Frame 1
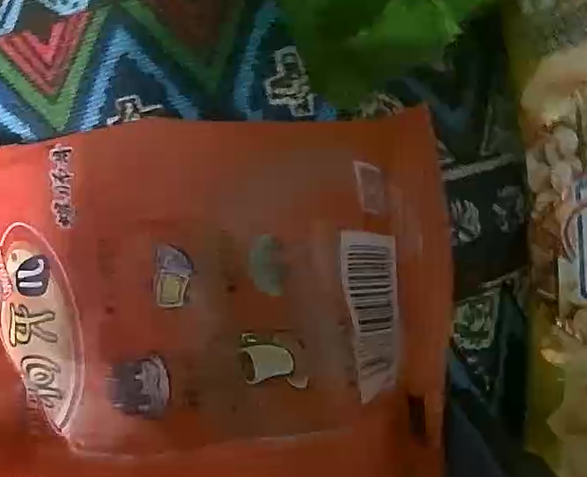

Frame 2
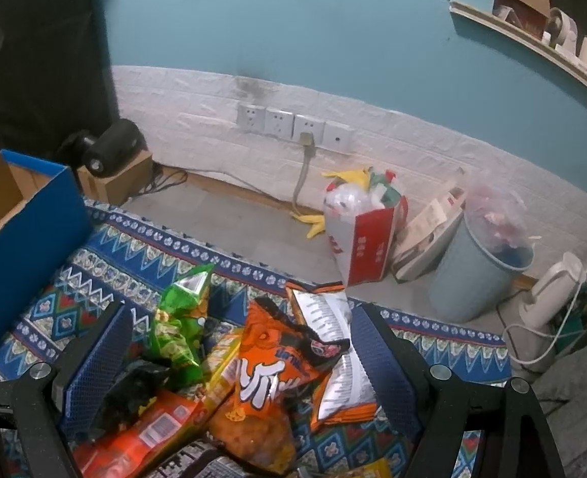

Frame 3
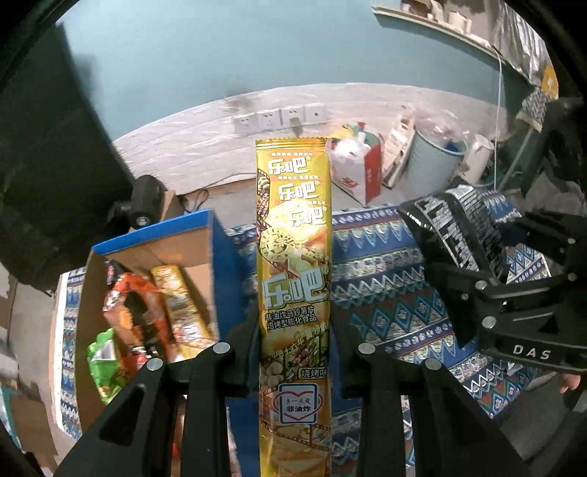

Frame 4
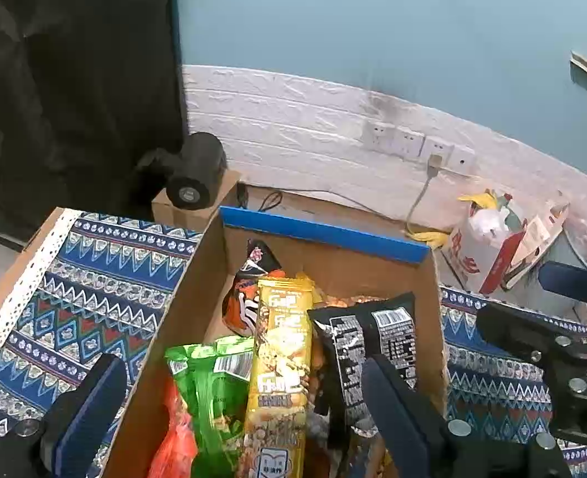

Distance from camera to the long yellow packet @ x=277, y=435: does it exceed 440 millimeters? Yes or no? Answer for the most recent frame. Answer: no
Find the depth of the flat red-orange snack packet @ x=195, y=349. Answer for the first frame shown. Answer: about 91 millimeters
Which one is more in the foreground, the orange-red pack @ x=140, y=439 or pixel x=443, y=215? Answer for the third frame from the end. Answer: the orange-red pack @ x=140, y=439
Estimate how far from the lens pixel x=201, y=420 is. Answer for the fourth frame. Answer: about 202 millimeters
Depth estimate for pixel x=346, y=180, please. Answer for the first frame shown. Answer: about 98 millimeters
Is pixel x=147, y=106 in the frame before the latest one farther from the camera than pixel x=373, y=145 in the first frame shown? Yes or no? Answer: yes
